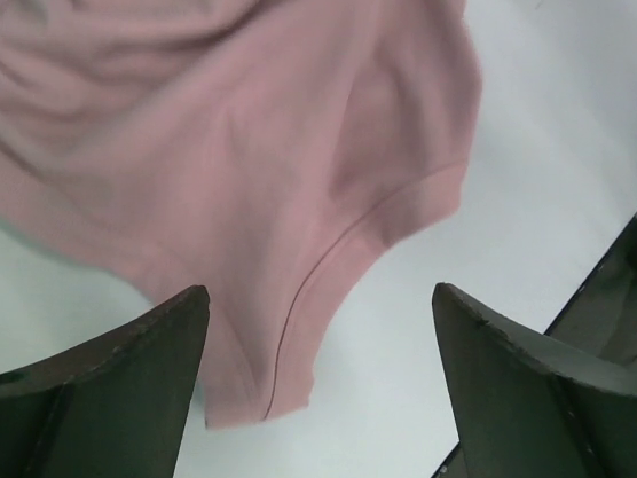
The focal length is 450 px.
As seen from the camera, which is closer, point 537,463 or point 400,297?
point 537,463

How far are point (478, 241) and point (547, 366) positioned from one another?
0.716ft

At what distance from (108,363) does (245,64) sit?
0.596 ft

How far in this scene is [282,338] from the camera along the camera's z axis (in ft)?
0.764

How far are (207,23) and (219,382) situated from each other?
176 mm

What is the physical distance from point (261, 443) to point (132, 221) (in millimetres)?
133

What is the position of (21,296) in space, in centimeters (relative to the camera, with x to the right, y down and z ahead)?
(-14.2, 2.7, 21.4)

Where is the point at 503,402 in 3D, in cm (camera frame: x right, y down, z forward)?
(3.8, 3.3, 9.0)

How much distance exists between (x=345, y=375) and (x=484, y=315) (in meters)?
0.154

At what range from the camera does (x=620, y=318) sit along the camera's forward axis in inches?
12.06

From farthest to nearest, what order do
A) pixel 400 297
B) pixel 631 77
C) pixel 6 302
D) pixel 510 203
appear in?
pixel 631 77 > pixel 510 203 > pixel 400 297 > pixel 6 302

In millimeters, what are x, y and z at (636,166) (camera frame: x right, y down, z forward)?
(243, -55, 335)

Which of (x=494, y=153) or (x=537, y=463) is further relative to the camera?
(x=494, y=153)

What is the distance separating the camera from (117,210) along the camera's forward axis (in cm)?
22.6

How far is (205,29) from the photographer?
0.726ft

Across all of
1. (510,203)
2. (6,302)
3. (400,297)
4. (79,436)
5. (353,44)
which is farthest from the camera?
(510,203)

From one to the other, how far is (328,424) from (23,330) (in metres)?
0.160

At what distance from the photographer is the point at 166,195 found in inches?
8.95

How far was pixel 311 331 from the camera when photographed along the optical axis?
24.9 centimetres

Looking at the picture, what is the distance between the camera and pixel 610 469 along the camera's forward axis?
0.195ft

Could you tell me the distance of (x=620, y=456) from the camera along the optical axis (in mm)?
56

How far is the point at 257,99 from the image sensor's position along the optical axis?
0.761 ft

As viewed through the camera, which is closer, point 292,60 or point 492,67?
point 292,60
